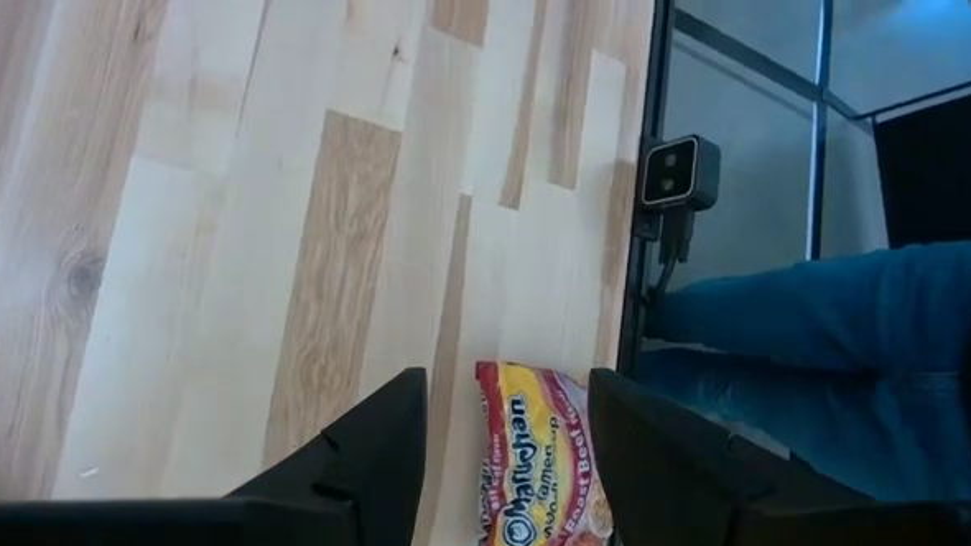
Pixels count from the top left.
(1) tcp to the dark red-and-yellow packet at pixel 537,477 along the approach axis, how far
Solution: 152 mm
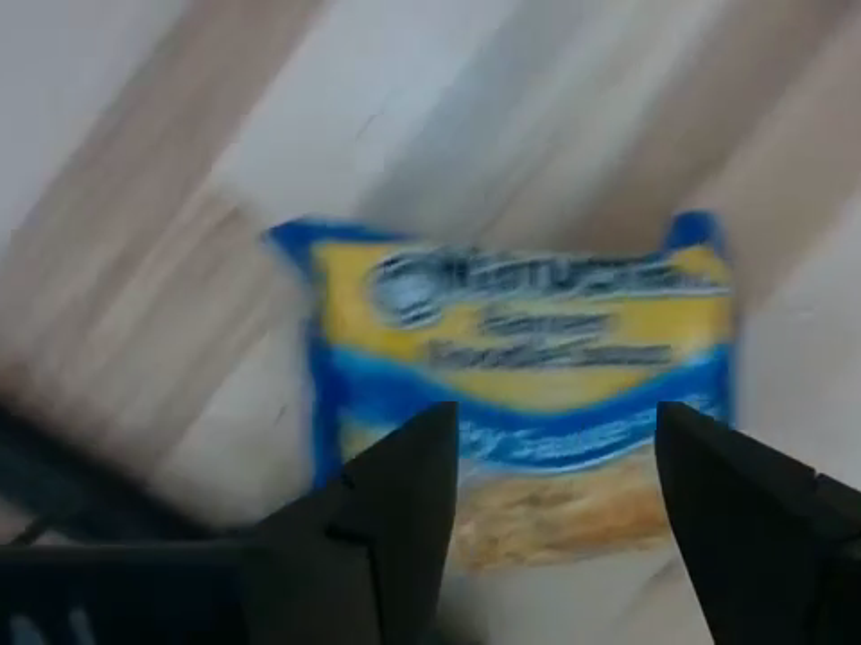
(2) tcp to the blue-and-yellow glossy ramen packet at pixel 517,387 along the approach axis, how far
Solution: 50 mm
